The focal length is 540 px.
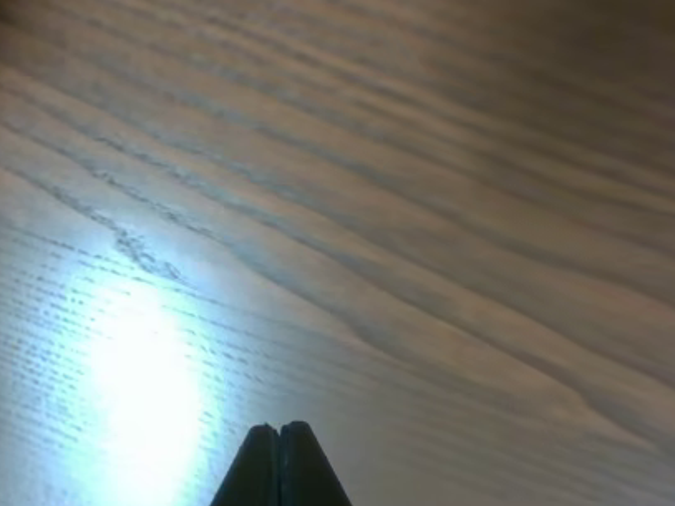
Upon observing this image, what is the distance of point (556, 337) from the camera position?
19.6cm

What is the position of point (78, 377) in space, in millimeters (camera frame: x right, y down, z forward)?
(-103, 50, 202)

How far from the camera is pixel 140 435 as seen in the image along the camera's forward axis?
0.683ft

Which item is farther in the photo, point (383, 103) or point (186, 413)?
point (186, 413)

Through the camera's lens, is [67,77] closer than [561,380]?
Yes

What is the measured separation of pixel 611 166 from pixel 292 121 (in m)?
0.102

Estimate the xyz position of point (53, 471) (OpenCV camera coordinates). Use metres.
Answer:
(-0.121, 0.093, 0.213)

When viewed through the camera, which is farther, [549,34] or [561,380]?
[561,380]

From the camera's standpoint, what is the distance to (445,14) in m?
0.171

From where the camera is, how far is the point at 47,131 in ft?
0.589

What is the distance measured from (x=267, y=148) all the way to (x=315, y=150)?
0.016 metres

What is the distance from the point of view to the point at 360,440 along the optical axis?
207 mm

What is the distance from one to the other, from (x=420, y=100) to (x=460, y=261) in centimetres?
5.5

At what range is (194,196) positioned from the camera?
0.607 feet

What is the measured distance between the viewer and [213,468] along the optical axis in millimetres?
211

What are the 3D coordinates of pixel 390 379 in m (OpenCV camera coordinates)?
(0.019, 0.047, 0.201)

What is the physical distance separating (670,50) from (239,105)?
0.132 m

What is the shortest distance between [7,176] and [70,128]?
1.23 inches

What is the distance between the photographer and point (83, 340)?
0.198 meters

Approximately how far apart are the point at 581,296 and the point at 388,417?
7.9cm

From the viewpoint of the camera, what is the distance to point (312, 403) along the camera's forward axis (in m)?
0.204
